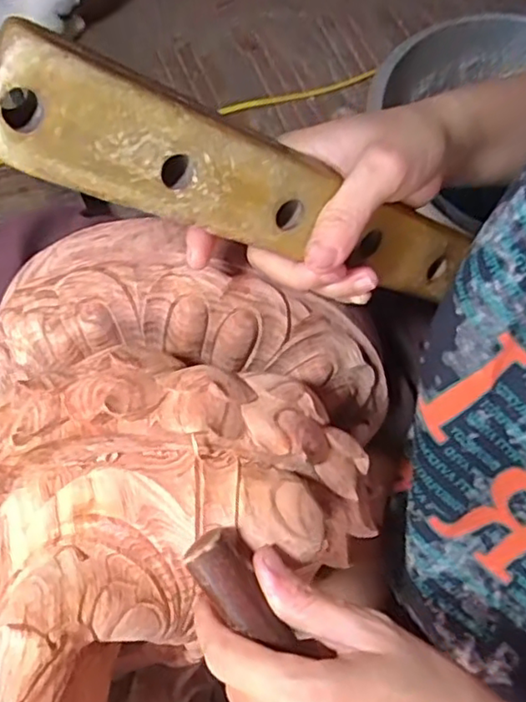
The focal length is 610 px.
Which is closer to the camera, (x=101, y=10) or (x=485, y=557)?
(x=485, y=557)

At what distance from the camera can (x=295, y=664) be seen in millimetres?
214

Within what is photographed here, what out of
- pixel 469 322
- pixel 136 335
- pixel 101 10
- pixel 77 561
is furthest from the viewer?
pixel 101 10

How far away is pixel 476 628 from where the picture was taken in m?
0.337

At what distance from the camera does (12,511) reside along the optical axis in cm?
28.1

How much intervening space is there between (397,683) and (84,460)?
0.166 m

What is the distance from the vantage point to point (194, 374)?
0.279m

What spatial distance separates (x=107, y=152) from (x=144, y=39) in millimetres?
625

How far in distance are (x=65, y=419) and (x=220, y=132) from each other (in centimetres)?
14.3

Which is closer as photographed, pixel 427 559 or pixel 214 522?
pixel 214 522

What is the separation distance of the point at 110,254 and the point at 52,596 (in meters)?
0.170

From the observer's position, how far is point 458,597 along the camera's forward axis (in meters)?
0.338

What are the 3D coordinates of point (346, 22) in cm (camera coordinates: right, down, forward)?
(10.2, -41.3, 83.4)

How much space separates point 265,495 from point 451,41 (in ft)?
1.963

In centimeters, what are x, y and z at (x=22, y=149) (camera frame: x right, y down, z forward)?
(-8.0, -6.6, 20.3)

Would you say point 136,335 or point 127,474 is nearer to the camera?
point 127,474

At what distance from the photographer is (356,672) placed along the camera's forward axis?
0.698ft

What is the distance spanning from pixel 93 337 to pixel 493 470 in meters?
0.219

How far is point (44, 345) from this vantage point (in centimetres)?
34.1

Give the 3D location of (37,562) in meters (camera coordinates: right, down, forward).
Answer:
(-0.100, 0.094, 0.256)

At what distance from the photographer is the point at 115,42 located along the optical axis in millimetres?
752

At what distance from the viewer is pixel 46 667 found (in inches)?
8.74

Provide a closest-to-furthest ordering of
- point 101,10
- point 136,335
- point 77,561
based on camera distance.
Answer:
point 77,561
point 136,335
point 101,10
